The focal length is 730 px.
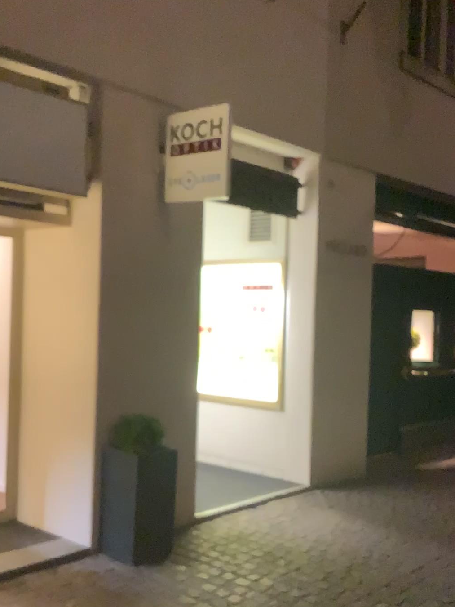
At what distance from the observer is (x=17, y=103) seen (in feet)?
14.3

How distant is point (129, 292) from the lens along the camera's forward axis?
4.95 metres

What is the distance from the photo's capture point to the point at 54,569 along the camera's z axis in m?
4.42

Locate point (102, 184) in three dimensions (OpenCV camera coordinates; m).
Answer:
(-0.83, -0.78, 4.84)

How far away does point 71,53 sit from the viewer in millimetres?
4613

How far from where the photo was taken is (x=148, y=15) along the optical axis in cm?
500

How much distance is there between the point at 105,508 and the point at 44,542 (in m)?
0.45

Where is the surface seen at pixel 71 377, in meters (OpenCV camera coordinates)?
(-1.06, 0.50, 4.96)

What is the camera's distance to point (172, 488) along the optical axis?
16.2 ft

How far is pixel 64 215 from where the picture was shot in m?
4.89

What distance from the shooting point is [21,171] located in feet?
14.4

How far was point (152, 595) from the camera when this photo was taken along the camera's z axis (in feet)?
13.5

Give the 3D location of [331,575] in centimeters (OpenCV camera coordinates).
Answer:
(64, 168, 444)
